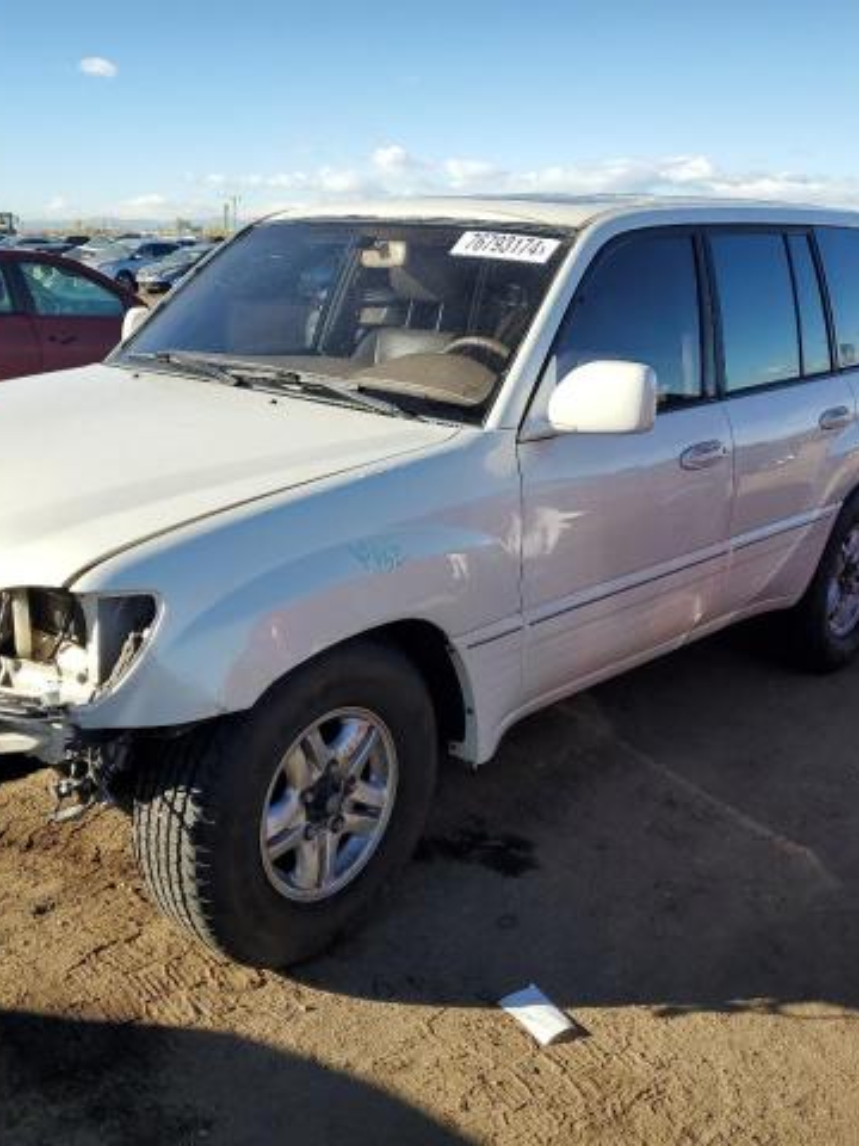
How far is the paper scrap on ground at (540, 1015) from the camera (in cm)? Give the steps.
Edges: (515, 991), (566, 1040)
Actual size ~ 18.1 cm
Apparent size = sqrt((566 - 515)**2 + (1040 - 991)**2) = 71 px
Focal length ~ 1150 px
Distance from the camera = focal length * actual size / apparent size = 1150 * 18.1 / 71 = 293.2 cm
